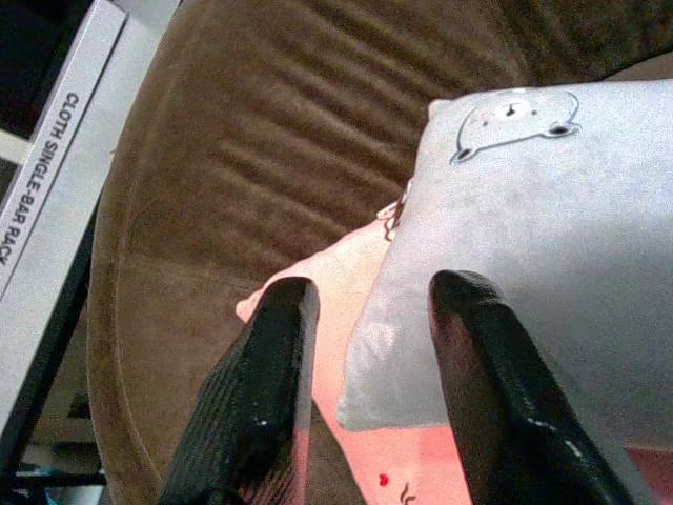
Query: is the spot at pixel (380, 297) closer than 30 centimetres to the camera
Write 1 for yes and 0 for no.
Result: 1
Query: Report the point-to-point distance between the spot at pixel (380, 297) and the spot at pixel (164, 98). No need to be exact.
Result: 35 centimetres
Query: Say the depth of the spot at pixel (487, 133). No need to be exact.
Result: 26 centimetres
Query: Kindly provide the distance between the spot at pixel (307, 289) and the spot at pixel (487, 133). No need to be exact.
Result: 21 centimetres
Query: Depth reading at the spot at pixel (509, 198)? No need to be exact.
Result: 20 centimetres
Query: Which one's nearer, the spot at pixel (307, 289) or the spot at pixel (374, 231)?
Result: The spot at pixel (307, 289)
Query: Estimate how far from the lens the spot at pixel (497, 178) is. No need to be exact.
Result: 22 centimetres
